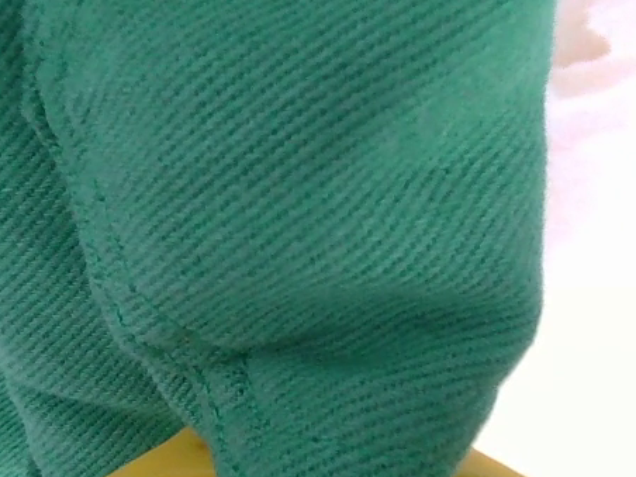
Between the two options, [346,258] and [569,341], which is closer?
[346,258]

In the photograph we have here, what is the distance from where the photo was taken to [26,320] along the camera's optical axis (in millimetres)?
70

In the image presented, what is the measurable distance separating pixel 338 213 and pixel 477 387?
0.02 m

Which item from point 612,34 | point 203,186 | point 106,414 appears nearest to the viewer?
point 203,186

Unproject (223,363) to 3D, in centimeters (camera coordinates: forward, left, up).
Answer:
(6.2, 1.1, -1.4)

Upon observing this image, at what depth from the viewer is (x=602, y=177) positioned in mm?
113

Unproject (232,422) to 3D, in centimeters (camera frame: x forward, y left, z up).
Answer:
(6.0, 0.9, -2.0)

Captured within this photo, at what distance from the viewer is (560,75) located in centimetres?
11.2

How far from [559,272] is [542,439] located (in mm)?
39

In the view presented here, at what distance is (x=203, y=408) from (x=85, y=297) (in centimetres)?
2.1

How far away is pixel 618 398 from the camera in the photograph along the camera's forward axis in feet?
0.39

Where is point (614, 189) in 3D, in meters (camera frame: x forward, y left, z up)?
(0.113, -0.061, 0.010)

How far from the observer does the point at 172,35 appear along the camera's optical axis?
0.172 ft

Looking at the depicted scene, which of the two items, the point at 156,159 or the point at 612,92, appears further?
the point at 612,92

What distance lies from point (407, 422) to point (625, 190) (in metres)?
0.08

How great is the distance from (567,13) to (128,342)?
102mm

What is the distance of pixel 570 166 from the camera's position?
11.4 cm

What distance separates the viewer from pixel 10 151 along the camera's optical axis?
63 mm

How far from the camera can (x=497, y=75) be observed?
0.184 ft

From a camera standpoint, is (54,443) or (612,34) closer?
(54,443)

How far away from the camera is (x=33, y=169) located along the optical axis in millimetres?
63

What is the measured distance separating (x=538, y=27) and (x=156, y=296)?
0.05m

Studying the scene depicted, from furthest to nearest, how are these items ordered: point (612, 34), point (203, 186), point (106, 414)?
point (612, 34), point (106, 414), point (203, 186)
